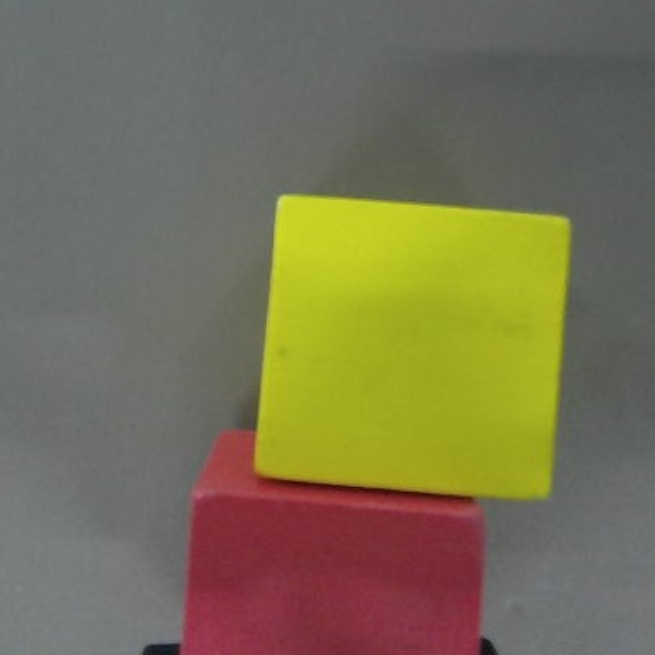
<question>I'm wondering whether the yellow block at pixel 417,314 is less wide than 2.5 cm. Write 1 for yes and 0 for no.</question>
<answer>0</answer>
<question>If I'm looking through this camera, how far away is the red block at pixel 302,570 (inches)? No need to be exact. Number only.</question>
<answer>5</answer>
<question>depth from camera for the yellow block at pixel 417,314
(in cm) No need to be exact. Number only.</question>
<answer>14</answer>
